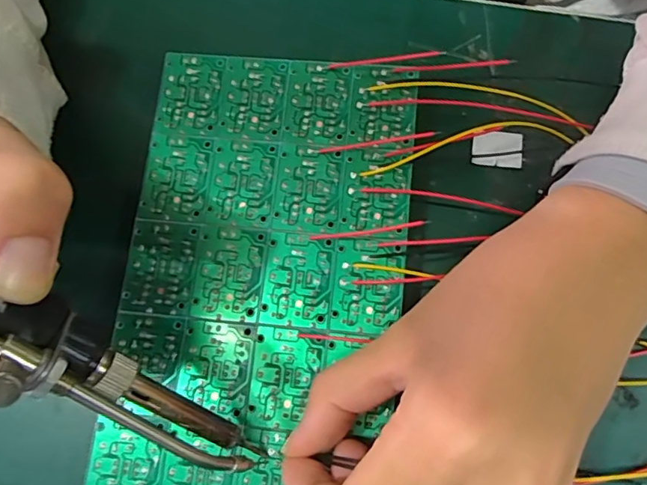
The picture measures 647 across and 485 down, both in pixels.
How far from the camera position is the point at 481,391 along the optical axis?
120mm

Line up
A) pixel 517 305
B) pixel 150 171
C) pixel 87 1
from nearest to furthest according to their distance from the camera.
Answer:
pixel 517 305 → pixel 150 171 → pixel 87 1

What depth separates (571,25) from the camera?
21.6cm

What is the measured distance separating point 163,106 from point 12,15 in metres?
0.06

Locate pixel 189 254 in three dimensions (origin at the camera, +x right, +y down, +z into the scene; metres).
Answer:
(-0.050, 0.004, 0.197)

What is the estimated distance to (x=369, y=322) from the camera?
0.611 ft

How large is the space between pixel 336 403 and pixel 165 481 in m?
0.07

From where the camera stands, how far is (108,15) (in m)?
0.24

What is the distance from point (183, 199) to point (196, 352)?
5.7cm

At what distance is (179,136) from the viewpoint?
20.7 cm

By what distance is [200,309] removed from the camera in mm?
193

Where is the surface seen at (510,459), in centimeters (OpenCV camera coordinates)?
(4.2, 4.9, 11.7)

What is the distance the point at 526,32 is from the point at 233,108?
0.13 m

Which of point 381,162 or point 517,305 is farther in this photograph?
point 381,162

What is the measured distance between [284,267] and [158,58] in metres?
0.12

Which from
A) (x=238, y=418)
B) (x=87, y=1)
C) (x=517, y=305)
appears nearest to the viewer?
(x=517, y=305)

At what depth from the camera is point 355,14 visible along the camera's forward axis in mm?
230

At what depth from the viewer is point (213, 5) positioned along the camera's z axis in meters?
0.24

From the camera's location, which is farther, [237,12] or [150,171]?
[237,12]

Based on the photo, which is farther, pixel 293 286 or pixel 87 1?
pixel 87 1

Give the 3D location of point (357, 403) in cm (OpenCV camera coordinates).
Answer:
(1.1, 5.0, 16.2)

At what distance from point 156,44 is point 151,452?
0.17 m

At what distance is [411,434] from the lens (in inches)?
4.83
